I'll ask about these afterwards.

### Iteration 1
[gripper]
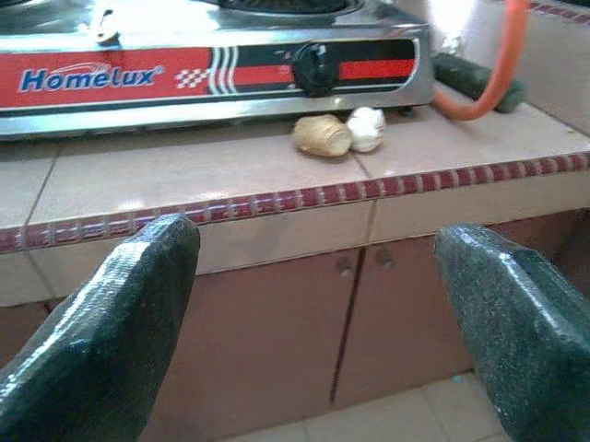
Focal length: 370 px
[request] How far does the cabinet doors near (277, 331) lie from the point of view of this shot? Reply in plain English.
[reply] The camera sees the cabinet doors near (277, 331) at a depth of 54.3 centimetres.
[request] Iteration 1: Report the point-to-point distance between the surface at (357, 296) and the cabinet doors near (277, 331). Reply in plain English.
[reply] Going straight from the surface at (357, 296) to the cabinet doors near (277, 331) covers 12.7 centimetres.

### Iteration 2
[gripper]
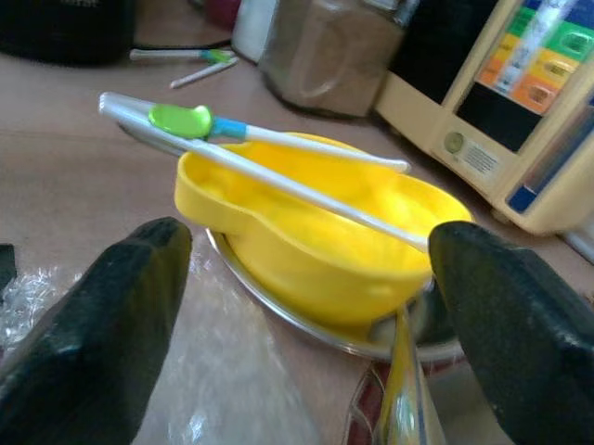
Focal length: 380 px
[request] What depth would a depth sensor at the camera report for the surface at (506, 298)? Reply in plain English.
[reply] The distance from the camera to the surface at (506, 298) is 6.8 centimetres.
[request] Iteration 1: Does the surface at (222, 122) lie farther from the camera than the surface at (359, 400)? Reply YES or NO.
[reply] NO.
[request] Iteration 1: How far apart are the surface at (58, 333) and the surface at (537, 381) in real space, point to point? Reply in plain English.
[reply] The actual distance between the surface at (58, 333) and the surface at (537, 381) is close to 7.8 centimetres.
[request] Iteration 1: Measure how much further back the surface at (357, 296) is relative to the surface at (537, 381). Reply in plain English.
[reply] With the surface at (537, 381) set to zero depth, the surface at (357, 296) sits at 47.5 centimetres.
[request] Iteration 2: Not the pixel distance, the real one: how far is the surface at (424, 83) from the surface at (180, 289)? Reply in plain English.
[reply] A straight line from the surface at (424, 83) to the surface at (180, 289) would be 35.2 centimetres long.
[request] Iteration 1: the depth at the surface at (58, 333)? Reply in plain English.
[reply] The surface at (58, 333) appears at a camera distance of 5.6 centimetres.
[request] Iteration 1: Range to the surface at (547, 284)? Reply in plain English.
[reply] The camera is separated from the surface at (547, 284) by 6.6 centimetres.
